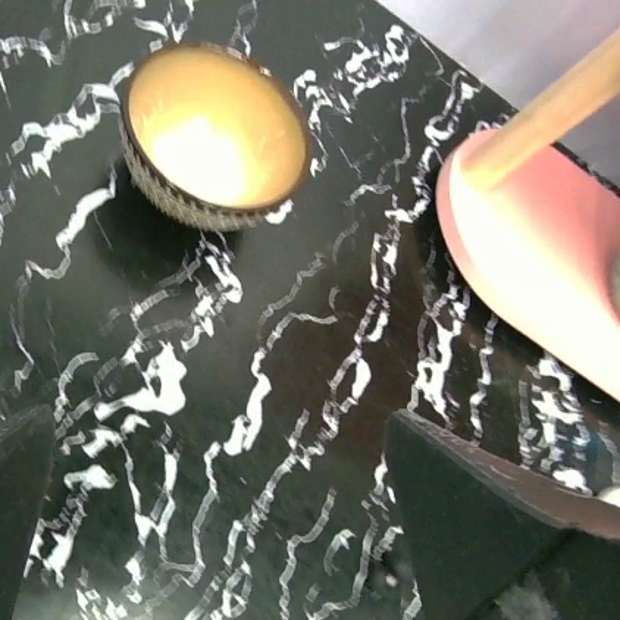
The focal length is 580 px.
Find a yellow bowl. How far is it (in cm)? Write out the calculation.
Pixel: (215, 134)
Edge pixels: (138, 65), (280, 206)
Span in the image = sqrt((280 - 138)**2 + (206 - 65)**2) = 200 px
Physical span ~ 10.8 cm
Depth = focal length * physical span / span in the image = 580 * 10.8 / 200 = 31.3 cm
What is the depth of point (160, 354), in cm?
32.3
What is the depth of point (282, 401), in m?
0.34
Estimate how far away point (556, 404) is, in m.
0.42
